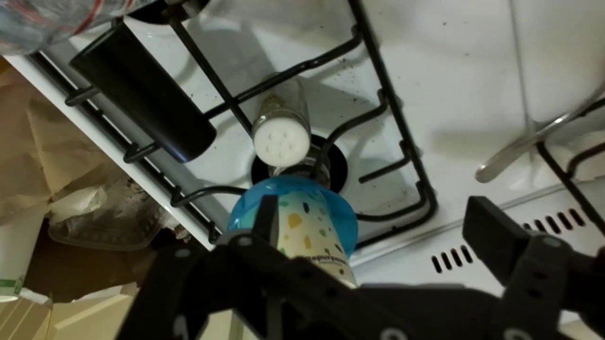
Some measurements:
the point at [128, 128] observed depth (mm) = 310
the point at [570, 83] distance from viewpoint (mm) = 291
the point at [559, 88] z distance from camera (mm) = 294
the point at [467, 69] distance from lens (mm) = 285
real distance the point at [570, 83] to the point at [588, 159] (mm) = 77
the point at [337, 218] depth (from camera) (mm) = 300
